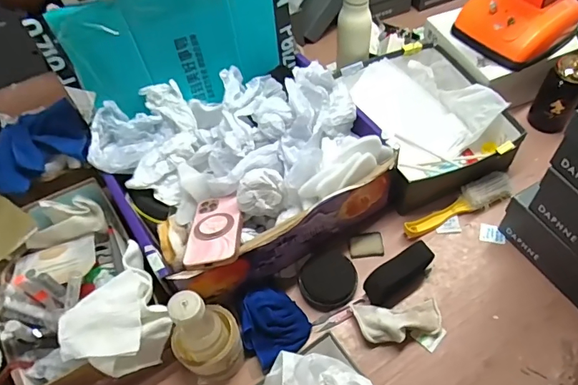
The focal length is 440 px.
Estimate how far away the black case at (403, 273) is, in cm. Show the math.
Opposite edges: (368, 301), (431, 249)
Physical span ≈ 13.1 cm
Apparent span = √((431 − 368)² + (301 − 249)²) = 82 px
Depth = focal length × physical span ÷ apparent span = 440 × 13.1 ÷ 82 = 70.3 cm
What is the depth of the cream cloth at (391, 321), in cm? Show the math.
Opposite edges: (358, 325), (441, 319)
Physical span ≈ 13.1 cm
Apparent span = √((441 − 358)² + (325 − 319)²) = 83 px
Depth = focal length × physical span ÷ apparent span = 440 × 13.1 ÷ 83 = 69.4 cm
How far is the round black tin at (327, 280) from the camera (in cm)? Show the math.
Opposite edges: (328, 251), (328, 312)
Physical span ≈ 9.9 cm
Apparent span = 312 − 251 = 61 px
Depth = focal length × physical span ÷ apparent span = 440 × 9.9 ÷ 61 = 71.4 cm
